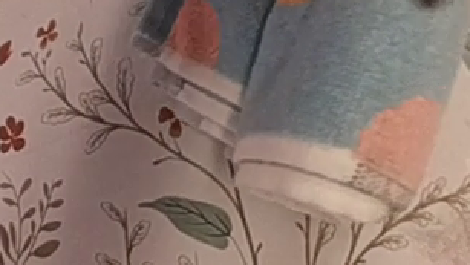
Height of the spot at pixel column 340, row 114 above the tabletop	5 cm
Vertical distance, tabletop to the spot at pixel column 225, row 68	2 cm
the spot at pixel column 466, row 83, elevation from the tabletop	0 cm
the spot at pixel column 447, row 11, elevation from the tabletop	4 cm
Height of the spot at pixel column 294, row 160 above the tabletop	5 cm
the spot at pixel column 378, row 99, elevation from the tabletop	5 cm
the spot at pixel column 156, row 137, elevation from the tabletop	0 cm
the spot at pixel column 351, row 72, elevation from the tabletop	5 cm
